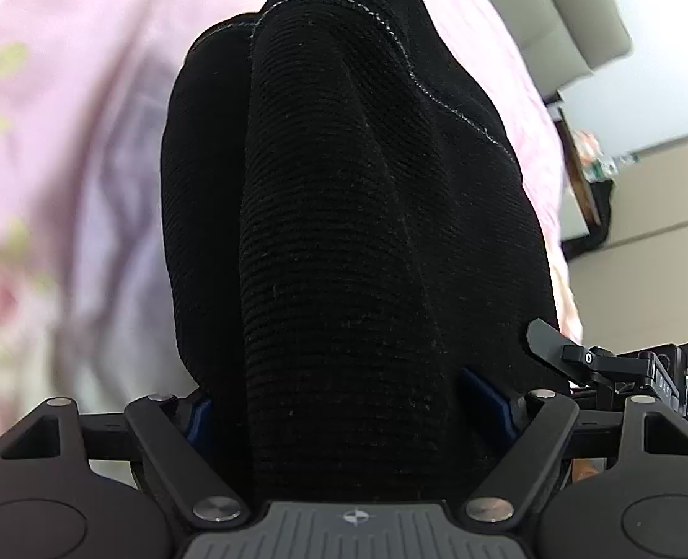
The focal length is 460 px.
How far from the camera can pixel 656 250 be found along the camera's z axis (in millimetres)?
1665

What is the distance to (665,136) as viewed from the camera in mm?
1678

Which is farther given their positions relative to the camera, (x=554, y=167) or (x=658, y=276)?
(x=658, y=276)

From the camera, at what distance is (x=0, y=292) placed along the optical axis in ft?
0.450

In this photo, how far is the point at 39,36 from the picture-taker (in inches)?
6.11

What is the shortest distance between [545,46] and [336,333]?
1427 mm

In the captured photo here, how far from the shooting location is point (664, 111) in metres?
1.538

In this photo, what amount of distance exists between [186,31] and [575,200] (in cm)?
163.0

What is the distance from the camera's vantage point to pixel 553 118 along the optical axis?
1.610 meters

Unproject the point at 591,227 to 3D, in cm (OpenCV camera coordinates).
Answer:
(106.0, -21.8, 176.9)

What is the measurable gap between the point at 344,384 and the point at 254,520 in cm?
3.2

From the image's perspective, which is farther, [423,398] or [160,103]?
[160,103]

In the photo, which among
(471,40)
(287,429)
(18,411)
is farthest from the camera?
(471,40)

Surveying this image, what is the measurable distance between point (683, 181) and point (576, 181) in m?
0.736

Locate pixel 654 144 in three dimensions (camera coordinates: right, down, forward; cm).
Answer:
(145.7, -62.2, 174.1)

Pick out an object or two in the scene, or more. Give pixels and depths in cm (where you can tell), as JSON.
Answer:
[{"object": "black pants", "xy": [352, 192]}, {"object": "pink bed", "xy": [43, 37], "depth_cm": 15.7}]

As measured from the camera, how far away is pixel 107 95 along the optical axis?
182mm

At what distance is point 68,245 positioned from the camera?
0.163 meters
